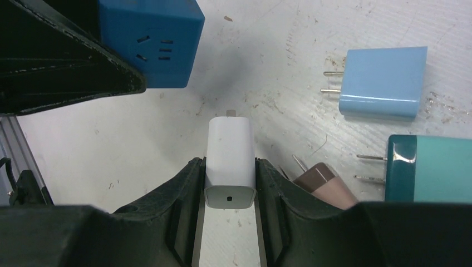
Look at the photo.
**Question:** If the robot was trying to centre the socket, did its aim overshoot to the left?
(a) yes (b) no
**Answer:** (b)

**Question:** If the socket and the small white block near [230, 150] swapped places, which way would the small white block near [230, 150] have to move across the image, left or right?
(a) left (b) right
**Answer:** (a)

